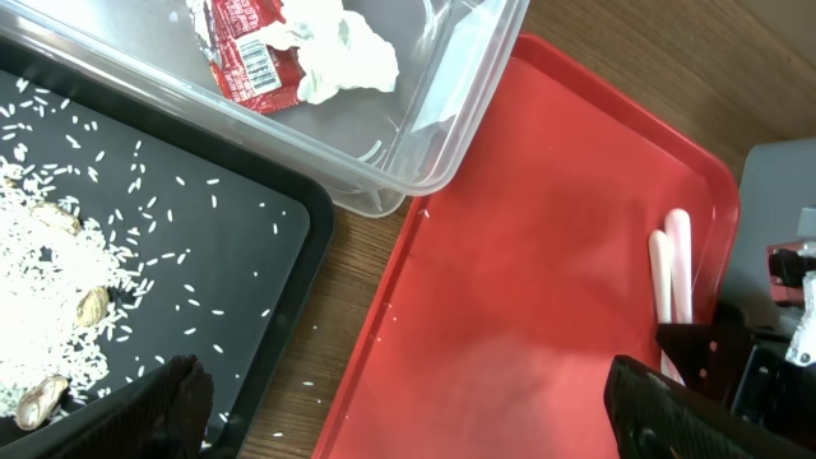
How far ahead, along the approach direction, is the red wrapper seen at (256, 75) from the gripper fingers (cm)? Use a full sentence.
Answer: The red wrapper seen at (256, 75) lies ahead of the gripper tips, along the gripper axis, by 18.8 cm.
How far do the arm's fingertips sit from the red tray seen at (511, 306) (cm)? Use a full sentence.
Answer: Right now, the red tray seen at (511, 306) is 23.6 cm from the gripper tips.
the move, not forward, that aims the claw at the red wrapper seen at (256, 75) (cm)? Use a full sentence.
Answer: To center the red wrapper seen at (256, 75) on the tool axis, the gripper moves 9.0 cm left and 4.7 cm up.
